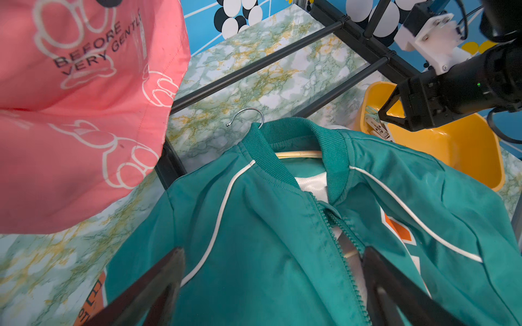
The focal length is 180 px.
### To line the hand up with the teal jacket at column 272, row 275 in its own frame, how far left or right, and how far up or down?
2 millimetres right, then 66 millimetres down

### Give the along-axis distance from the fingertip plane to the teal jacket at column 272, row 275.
30 millimetres

